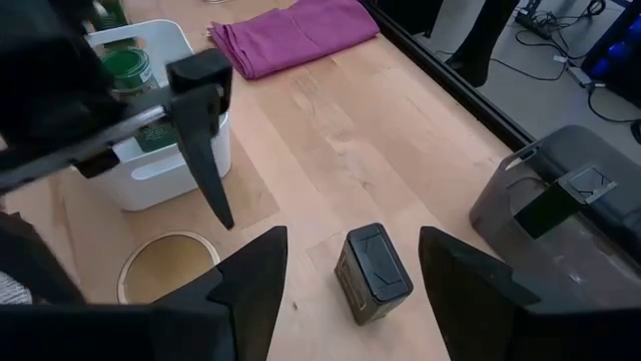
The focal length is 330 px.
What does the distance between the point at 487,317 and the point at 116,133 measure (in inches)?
7.73

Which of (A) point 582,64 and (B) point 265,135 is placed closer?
(B) point 265,135

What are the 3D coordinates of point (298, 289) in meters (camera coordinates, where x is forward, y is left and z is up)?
(0.299, 0.021, -0.098)

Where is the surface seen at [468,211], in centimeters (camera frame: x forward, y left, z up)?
(36.2, -16.4, -3.2)

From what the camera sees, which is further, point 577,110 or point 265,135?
point 577,110

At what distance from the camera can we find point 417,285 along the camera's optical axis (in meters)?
0.311

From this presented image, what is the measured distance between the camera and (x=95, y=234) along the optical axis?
311mm

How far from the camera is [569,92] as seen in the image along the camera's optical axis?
187.4 centimetres

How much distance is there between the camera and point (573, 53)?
6.910 ft

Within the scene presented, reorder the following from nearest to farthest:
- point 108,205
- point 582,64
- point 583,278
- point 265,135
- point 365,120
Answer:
point 583,278
point 108,205
point 265,135
point 365,120
point 582,64

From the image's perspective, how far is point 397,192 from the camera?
36.8 centimetres

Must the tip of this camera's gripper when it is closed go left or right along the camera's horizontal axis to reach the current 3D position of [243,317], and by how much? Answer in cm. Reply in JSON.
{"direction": "left", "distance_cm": 2.6}

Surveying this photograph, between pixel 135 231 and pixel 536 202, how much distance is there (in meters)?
0.384

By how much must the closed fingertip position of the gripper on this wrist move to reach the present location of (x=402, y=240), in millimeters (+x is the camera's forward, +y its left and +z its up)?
(227, -73, -41)

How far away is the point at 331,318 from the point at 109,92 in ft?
0.781

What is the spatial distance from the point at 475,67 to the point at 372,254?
185.5cm

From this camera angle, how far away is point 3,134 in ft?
0.492

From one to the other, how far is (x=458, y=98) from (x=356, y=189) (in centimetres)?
22.2

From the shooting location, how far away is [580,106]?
71.31 inches

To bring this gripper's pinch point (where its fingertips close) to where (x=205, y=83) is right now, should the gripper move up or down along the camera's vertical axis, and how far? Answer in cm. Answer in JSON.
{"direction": "up", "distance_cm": 7.6}

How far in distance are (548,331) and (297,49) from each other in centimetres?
48.2

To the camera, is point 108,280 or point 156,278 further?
point 108,280

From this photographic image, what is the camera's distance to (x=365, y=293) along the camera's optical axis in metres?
0.242

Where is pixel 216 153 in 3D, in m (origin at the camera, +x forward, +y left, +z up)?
(0.320, 0.103, 0.028)

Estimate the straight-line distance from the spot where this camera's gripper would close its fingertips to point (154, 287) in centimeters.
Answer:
14.1

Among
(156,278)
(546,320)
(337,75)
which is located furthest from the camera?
(337,75)

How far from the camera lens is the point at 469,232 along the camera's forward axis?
347mm
